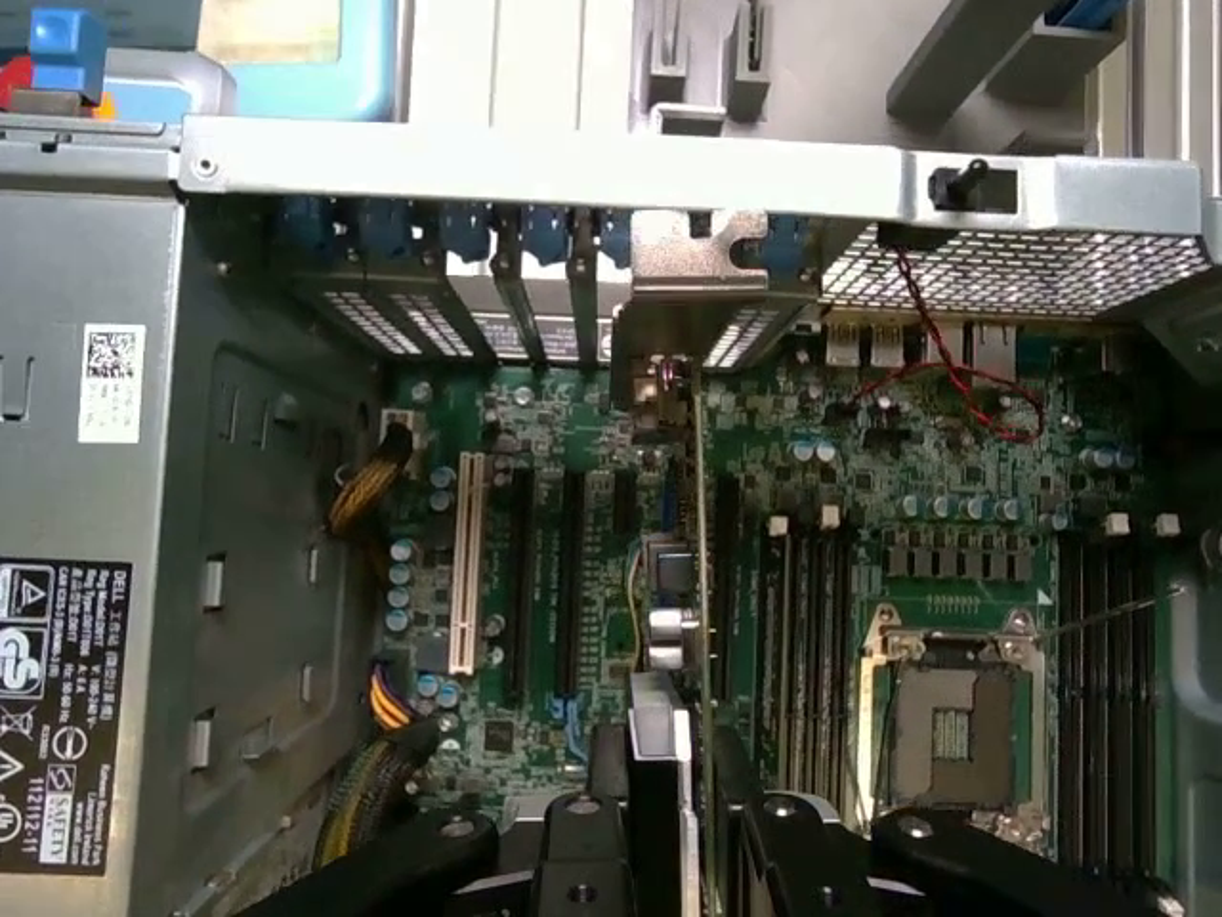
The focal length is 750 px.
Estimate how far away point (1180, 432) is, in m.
0.301
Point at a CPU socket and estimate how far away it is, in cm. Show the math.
Location: (953, 719)
Edges: (860, 718), (1045, 723)
Size in the image = sqrt((1045 - 860)**2 + (723 - 718)**2) = 185 px
Physical size ~ 7.6 cm
Distance from the camera = focal length * physical size / size in the image = 750 * 7.6 / 185 = 30.8 cm
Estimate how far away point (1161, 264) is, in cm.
21.5
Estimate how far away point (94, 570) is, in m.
0.157
